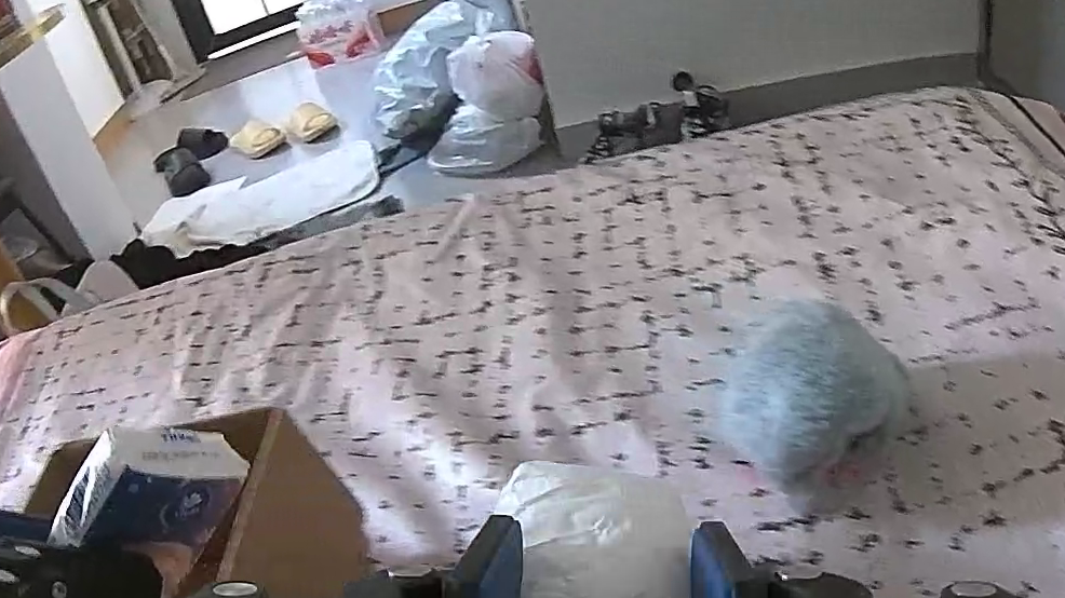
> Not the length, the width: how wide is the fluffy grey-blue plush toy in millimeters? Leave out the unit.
76
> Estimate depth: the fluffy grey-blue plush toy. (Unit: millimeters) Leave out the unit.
318
